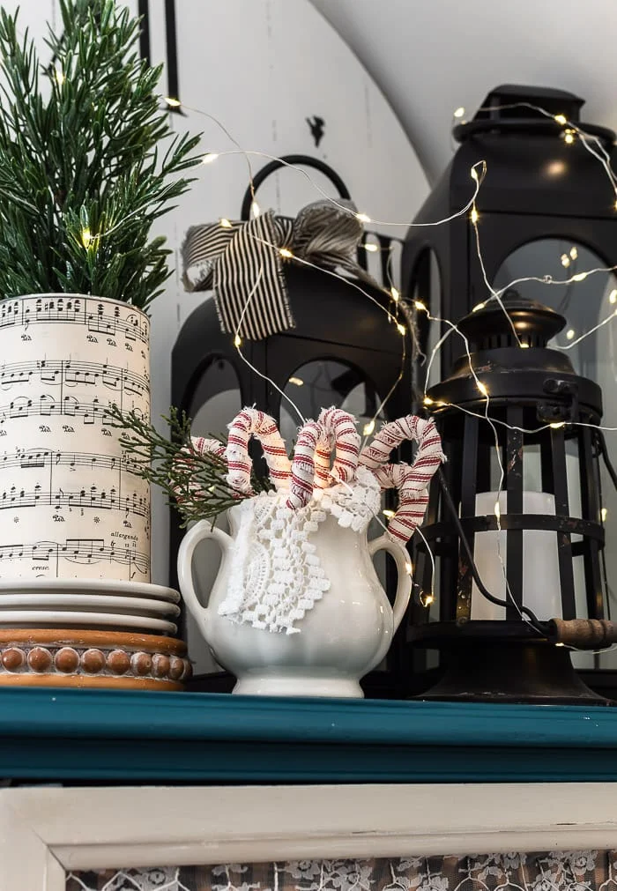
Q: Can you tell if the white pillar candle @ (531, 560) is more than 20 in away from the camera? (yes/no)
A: yes
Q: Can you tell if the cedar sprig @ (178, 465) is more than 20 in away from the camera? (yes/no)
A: yes
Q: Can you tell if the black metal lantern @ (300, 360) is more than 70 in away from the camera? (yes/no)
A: no
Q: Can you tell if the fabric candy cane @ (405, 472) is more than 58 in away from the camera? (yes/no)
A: no
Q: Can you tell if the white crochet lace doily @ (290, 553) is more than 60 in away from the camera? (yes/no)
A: no
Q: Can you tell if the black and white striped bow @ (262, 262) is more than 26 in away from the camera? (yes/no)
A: yes
